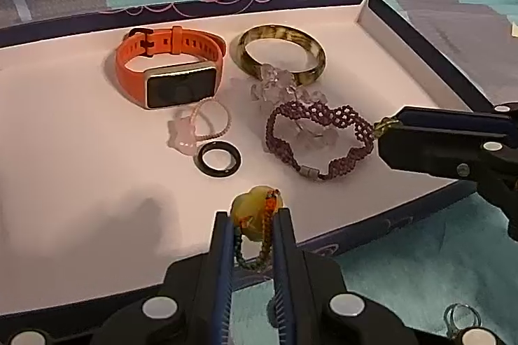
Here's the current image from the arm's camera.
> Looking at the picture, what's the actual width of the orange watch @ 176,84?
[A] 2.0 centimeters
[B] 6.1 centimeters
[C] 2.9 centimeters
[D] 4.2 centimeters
B
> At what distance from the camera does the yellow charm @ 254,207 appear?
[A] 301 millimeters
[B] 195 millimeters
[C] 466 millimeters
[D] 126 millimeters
D
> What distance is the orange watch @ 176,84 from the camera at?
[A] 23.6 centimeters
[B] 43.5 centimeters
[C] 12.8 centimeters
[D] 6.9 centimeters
A
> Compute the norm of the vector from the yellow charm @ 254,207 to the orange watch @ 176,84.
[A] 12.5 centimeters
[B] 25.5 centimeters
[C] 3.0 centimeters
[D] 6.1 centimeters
A
